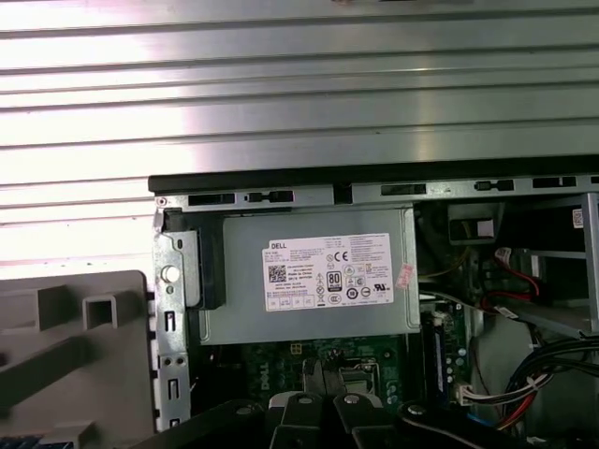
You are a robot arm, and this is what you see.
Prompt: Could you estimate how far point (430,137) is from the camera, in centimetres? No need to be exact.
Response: 39 centimetres.

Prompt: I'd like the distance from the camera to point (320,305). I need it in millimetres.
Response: 223 millimetres.

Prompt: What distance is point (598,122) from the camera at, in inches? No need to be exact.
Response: 15 inches.

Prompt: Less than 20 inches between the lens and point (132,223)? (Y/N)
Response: Y.

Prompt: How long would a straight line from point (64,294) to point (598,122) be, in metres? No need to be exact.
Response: 0.58 metres.

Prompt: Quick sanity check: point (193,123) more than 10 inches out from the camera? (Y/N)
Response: Y.

